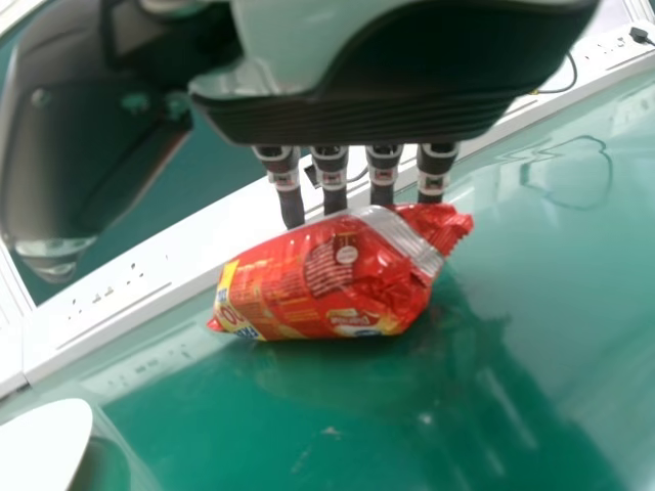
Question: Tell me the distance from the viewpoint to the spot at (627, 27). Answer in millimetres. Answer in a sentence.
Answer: The spot at (627, 27) lies at roughly 630 millimetres from the camera.

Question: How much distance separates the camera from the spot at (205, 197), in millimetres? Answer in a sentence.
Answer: From the lens, the spot at (205, 197) is about 528 millimetres away.

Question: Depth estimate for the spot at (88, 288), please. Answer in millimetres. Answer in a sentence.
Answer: The spot at (88, 288) sits 461 millimetres from the camera.

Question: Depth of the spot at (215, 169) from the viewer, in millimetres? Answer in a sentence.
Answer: The distance between the lens and the spot at (215, 169) is 525 millimetres.

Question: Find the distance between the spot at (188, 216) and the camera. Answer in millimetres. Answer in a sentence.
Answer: From the viewpoint of this photo, the spot at (188, 216) is 525 millimetres away.

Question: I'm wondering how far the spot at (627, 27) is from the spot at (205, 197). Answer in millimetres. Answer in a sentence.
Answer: The real-world distance between the spot at (205, 197) and the spot at (627, 27) is approximately 926 millimetres.

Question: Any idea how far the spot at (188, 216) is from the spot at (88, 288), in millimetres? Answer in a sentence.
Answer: A string stretched from the spot at (188, 216) to the spot at (88, 288) would measure 177 millimetres.

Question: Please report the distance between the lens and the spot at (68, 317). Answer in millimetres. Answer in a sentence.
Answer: The depth of the spot at (68, 317) is 433 millimetres.

